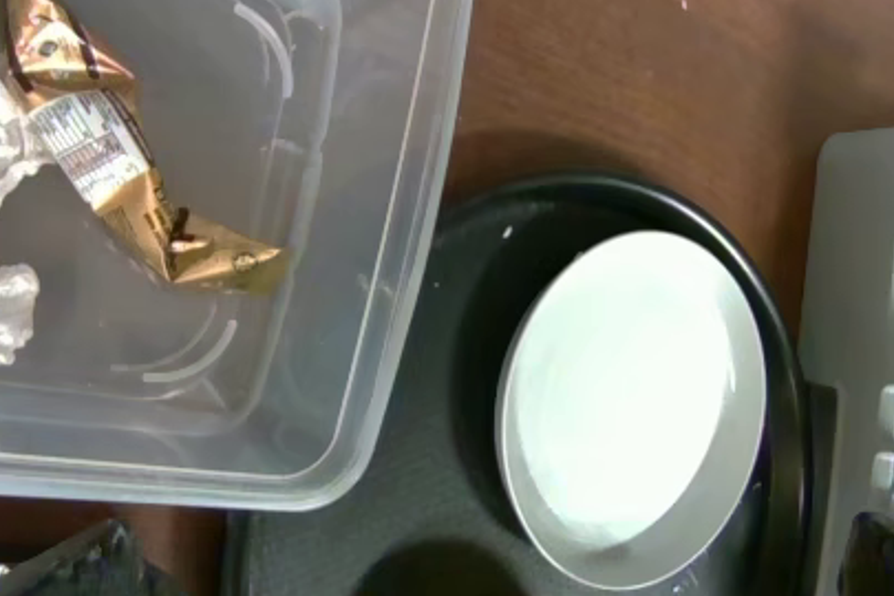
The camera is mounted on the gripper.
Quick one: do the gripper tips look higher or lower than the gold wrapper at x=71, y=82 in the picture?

lower

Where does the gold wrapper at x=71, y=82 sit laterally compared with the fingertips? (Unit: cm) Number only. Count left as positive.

12.9

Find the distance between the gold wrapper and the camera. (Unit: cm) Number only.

21.6

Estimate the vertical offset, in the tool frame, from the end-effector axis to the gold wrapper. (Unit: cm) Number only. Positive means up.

3.7

